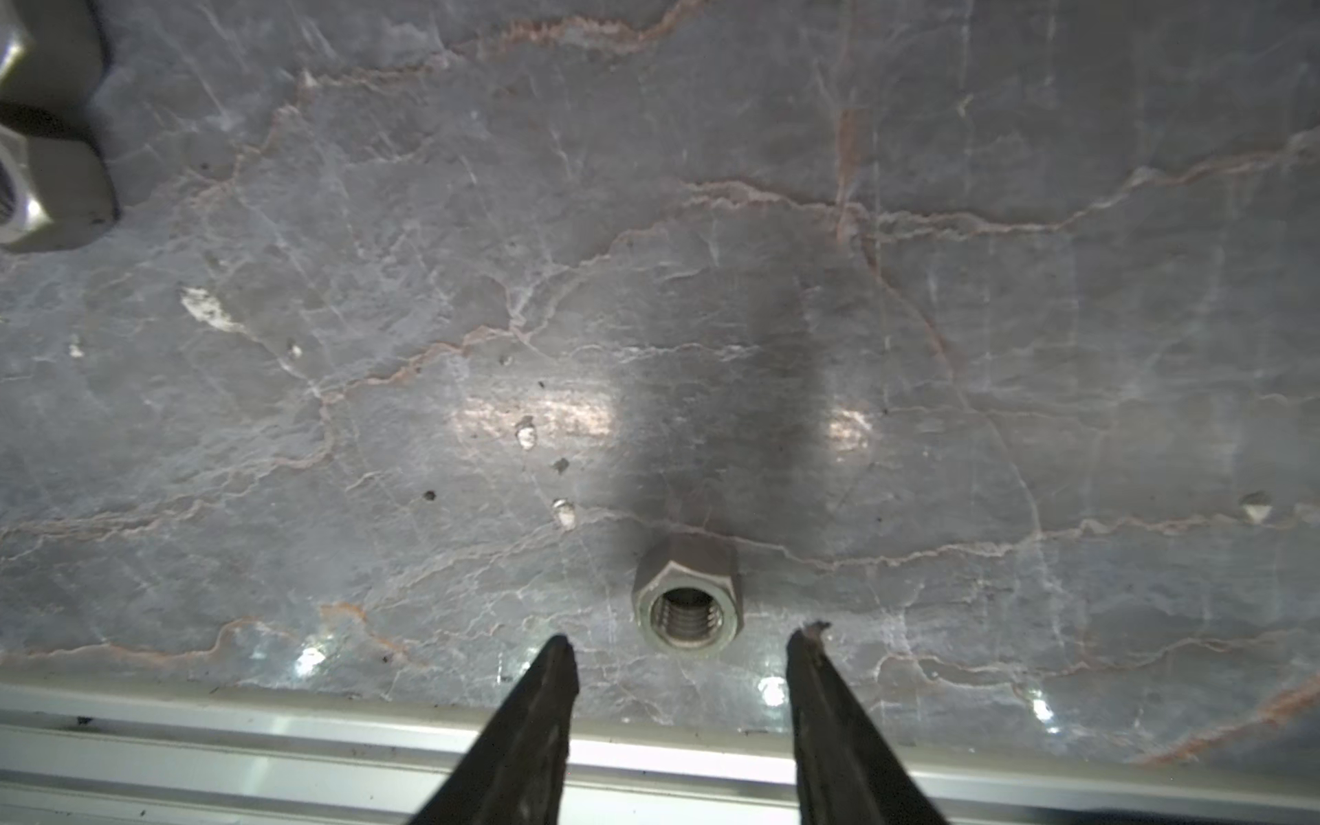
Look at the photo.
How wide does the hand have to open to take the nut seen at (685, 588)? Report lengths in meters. Measured across, the nut seen at (685, 588) comes to 0.024 m.
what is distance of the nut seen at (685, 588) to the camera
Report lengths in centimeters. The range from the camera to the nut seen at (685, 588) is 11.1 cm.
